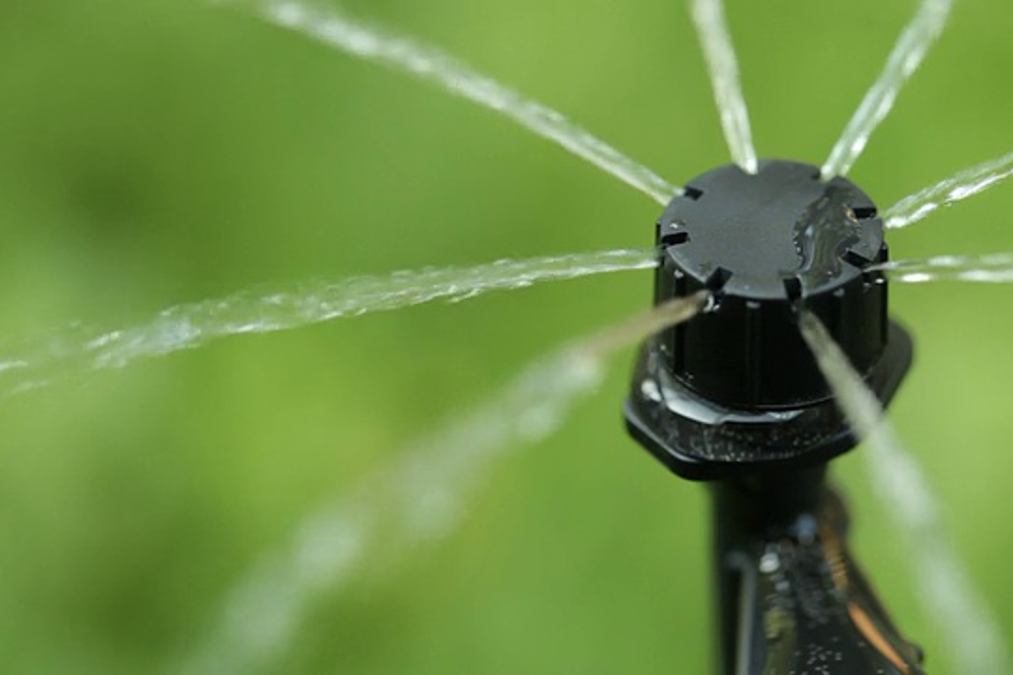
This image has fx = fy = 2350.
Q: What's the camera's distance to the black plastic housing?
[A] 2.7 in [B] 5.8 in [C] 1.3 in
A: [B] 5.8 in
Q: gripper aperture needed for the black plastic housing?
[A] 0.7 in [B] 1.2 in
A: [A] 0.7 in
